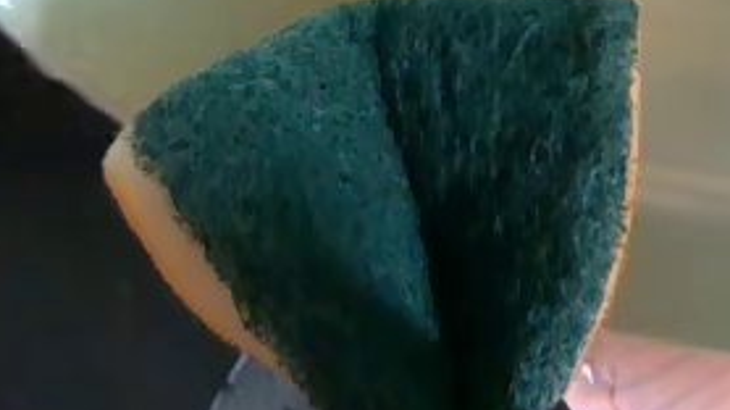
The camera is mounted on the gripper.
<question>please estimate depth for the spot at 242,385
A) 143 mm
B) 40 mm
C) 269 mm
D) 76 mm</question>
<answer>C) 269 mm</answer>
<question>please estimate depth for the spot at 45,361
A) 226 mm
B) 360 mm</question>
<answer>A) 226 mm</answer>
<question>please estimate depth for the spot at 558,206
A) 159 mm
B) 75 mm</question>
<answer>B) 75 mm</answer>
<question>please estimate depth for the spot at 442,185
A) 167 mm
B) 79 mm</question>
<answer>B) 79 mm</answer>
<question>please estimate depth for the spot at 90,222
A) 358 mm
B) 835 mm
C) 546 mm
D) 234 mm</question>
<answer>D) 234 mm</answer>
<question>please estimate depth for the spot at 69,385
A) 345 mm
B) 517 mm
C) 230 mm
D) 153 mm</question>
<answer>C) 230 mm</answer>
